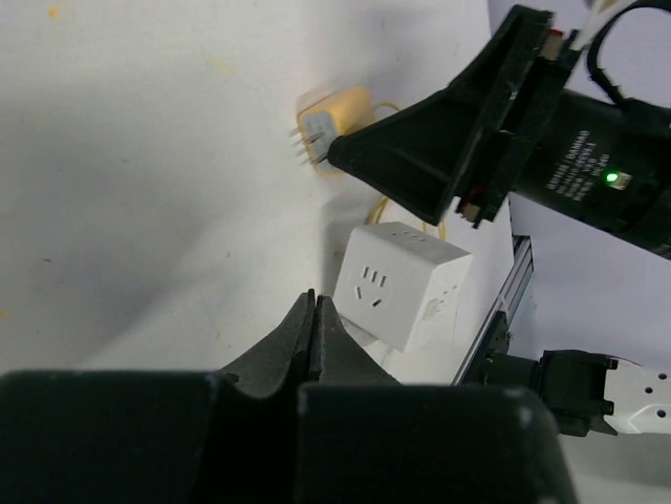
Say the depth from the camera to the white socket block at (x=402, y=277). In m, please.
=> I'd estimate 0.233 m.
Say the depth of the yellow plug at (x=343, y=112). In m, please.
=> I'd estimate 0.250 m.
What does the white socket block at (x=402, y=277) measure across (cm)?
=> Roughly 8.2 cm.
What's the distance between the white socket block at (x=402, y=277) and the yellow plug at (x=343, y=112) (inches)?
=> It's about 4.2 in.
